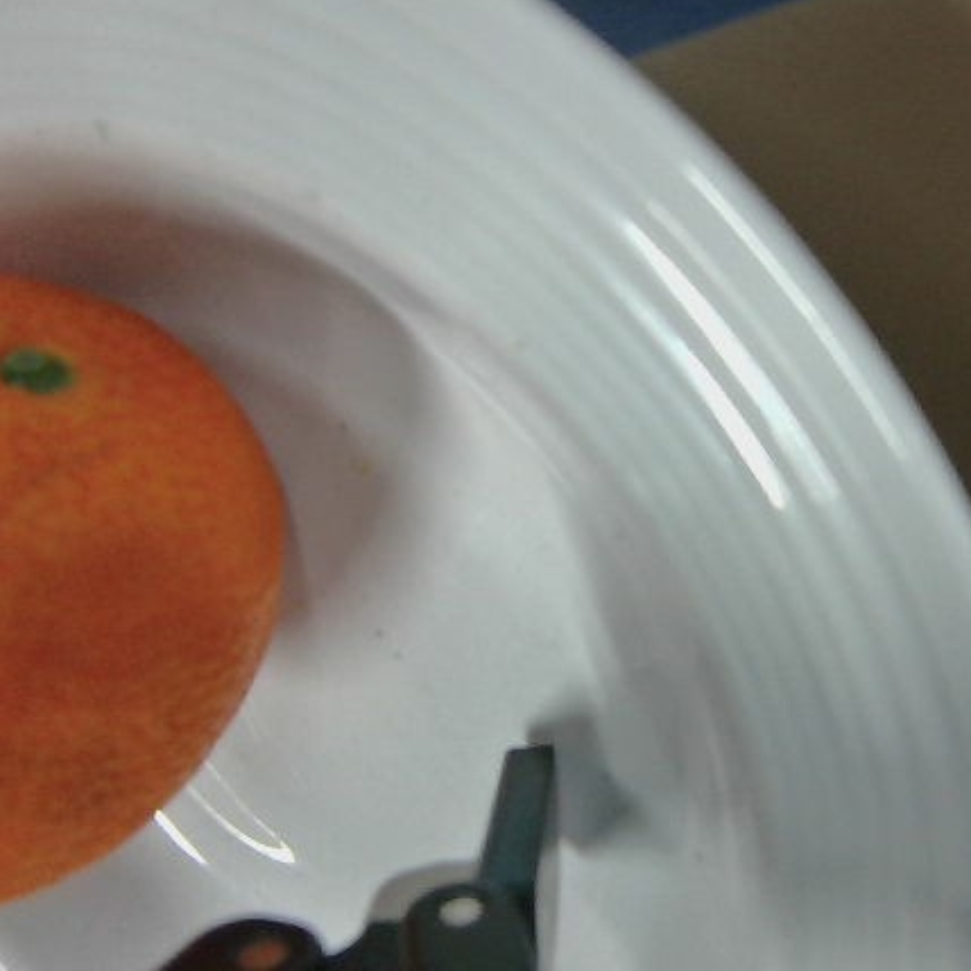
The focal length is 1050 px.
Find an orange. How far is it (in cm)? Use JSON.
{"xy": [89, 501], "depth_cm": 11.2}
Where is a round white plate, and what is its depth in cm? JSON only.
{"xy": [628, 505], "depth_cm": 10.9}
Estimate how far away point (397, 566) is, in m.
0.149
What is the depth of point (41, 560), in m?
0.107
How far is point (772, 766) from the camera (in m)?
0.107
